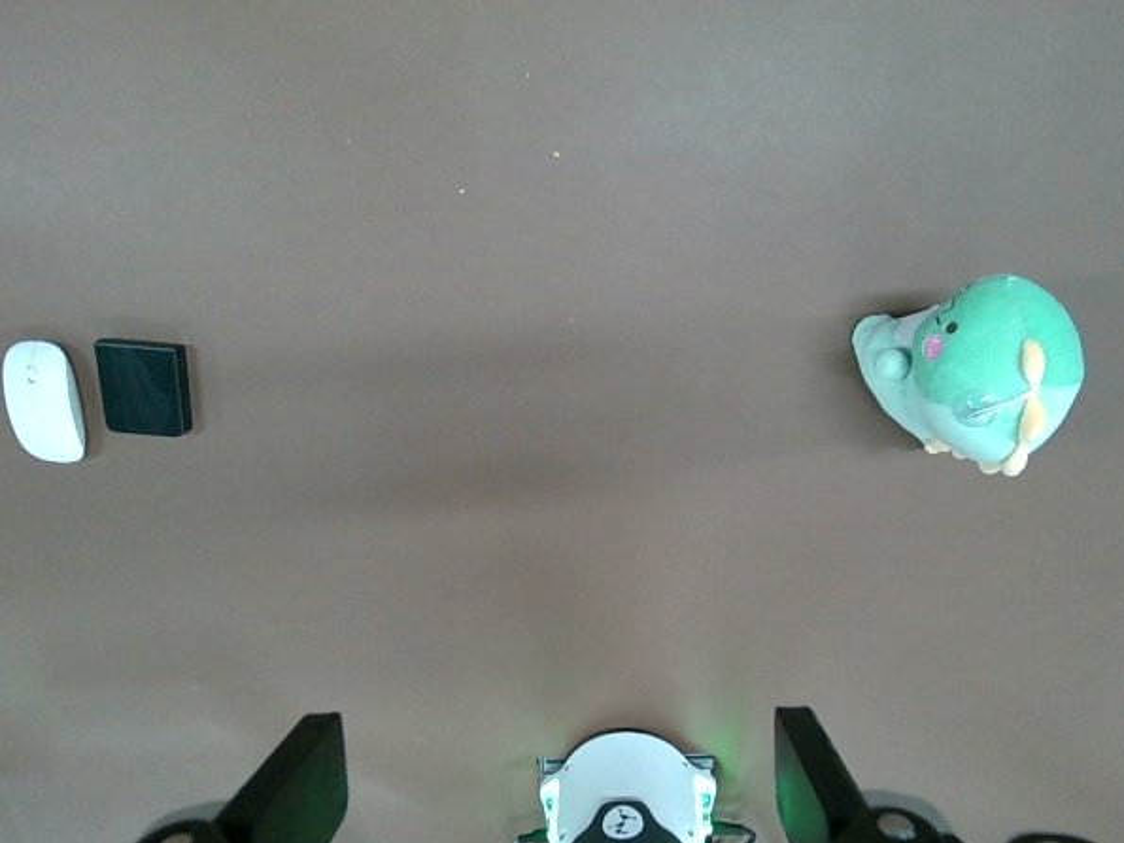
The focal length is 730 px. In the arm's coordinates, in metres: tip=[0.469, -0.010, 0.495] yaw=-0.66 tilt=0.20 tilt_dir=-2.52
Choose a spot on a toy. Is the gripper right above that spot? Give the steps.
Toy: at (975, 373)
Going straight down, the gripper lands at: (623, 349)
Offset right in the picture ≈ 0.230 m
Offset up in the picture ≈ 0.012 m, after correcting for the viewing angle (in raw pixels, the point is below the landing spot)
Picture right, in the arm's axes = (cos(yaw), sin(yaw)) = (cos(-0.66), sin(-0.66)) = (0.790, -0.613)
Picture up, in the arm's axes = (-sin(yaw), cos(yaw)) = (0.613, 0.790)
Move = offset right · picture right + offset up · picture up = 0.230 · (0.790, -0.613) + 0.012 · (0.613, 0.790) = (0.189, -0.132) m
New position = tip + move = (0.469, -0.010) + (0.189, -0.132) = (0.658, -0.142) m
Length of the move = √(0.189² + (-0.132)²) = 0.231 m
Lined up (within 0.02 m)? 0.231 ≥ 0.02, so no
